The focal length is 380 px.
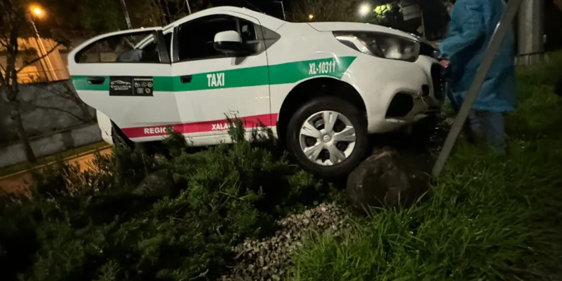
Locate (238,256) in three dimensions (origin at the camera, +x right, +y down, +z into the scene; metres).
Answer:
(-0.31, 0.83, 2.66)

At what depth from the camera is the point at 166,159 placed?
400cm

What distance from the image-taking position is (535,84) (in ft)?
20.1

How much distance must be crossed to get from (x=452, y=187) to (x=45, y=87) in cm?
1222

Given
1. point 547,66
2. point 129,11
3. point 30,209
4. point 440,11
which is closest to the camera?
point 30,209

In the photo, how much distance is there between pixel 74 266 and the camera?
1960 mm

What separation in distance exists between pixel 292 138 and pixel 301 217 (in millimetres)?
732

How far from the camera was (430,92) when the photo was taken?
11.0 feet

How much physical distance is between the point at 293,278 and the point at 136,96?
8.68 ft

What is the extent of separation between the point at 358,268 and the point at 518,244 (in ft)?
3.28

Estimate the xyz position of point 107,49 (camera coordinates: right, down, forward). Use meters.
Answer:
(-2.02, -1.06, 4.36)

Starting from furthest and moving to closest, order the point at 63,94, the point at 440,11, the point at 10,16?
the point at 440,11
the point at 63,94
the point at 10,16

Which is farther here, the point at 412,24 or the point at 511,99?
the point at 412,24

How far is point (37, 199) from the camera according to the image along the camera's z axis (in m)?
2.81

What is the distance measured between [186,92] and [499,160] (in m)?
2.91

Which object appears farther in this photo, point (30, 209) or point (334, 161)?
point (334, 161)

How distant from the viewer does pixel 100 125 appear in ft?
14.6

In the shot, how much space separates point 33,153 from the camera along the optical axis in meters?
10.3

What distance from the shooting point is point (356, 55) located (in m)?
3.22

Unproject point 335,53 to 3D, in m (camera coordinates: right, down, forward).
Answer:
(0.45, -0.73, 3.27)

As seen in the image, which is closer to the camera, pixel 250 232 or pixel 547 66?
pixel 250 232

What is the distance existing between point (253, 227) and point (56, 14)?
47.2 ft

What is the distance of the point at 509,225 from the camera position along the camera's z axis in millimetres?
2478
